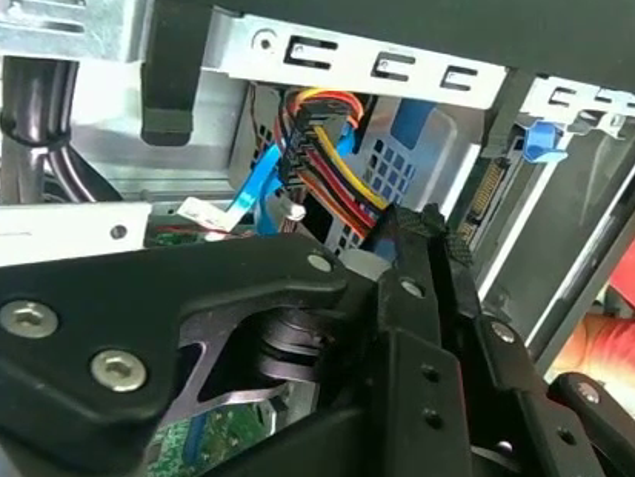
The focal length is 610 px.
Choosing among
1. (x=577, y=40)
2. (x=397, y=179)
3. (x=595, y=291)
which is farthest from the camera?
(x=595, y=291)

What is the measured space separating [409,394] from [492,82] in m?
0.101

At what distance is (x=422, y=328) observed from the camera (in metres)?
0.107

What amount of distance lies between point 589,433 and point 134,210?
0.098 m

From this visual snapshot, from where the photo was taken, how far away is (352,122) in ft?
0.779

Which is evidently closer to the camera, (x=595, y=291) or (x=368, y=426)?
(x=368, y=426)

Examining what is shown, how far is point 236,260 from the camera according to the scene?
102mm

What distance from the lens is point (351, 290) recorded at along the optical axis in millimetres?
117

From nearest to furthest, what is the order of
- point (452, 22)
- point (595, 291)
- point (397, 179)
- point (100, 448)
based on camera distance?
point (100, 448) < point (452, 22) < point (397, 179) < point (595, 291)

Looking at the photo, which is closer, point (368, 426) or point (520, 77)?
point (368, 426)

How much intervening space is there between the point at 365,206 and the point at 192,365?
0.085m

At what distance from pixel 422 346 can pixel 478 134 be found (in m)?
0.125

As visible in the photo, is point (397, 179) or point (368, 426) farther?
point (397, 179)

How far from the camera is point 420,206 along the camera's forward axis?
22.5 cm

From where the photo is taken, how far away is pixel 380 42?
12.8 centimetres

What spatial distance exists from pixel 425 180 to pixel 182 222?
0.497 feet

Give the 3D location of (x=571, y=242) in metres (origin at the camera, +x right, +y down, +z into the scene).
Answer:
(0.112, 0.001, 0.262)

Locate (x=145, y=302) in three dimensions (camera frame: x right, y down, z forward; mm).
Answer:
(-23, 9, 84)

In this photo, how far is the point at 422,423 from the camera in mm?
78

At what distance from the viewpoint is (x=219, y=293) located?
0.092 metres

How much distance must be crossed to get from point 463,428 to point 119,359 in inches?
1.78

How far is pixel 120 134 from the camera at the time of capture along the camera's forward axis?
0.300 meters

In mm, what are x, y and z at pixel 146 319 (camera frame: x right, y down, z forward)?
(-22, 11, 81)
